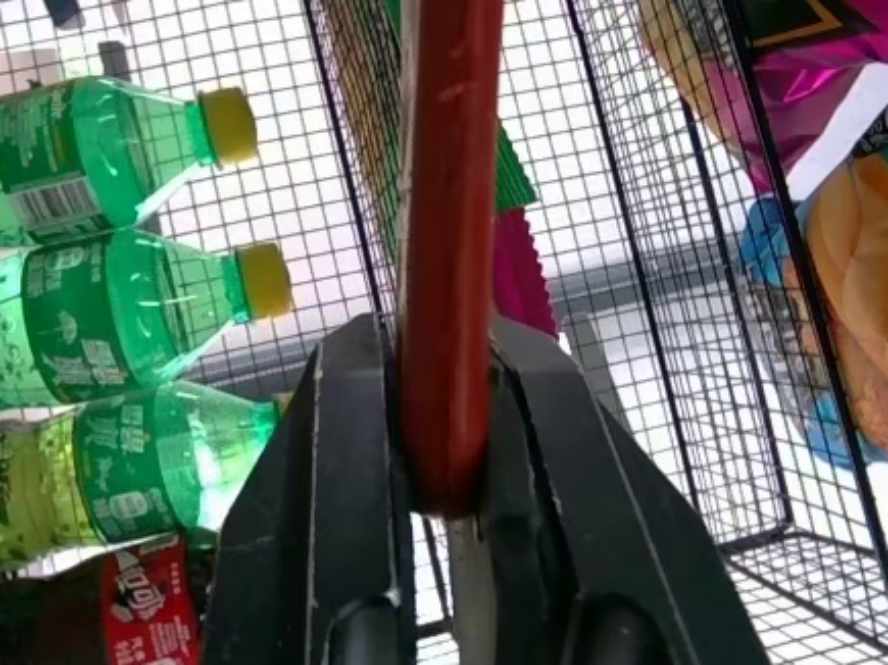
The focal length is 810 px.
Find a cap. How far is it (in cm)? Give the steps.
Location: (231, 127)
Edge pixels: (219, 90), (242, 159)
Span in pixels = sqrt((242 - 219)^2 + (159 - 90)^2) = 73 px
True span ≈ 2.9 cm
Depth = focal length * true span / span in pixels = 810 * 2.9 / 73 = 32.2 cm
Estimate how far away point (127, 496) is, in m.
0.311
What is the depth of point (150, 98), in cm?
31.8
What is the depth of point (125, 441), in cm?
31.6
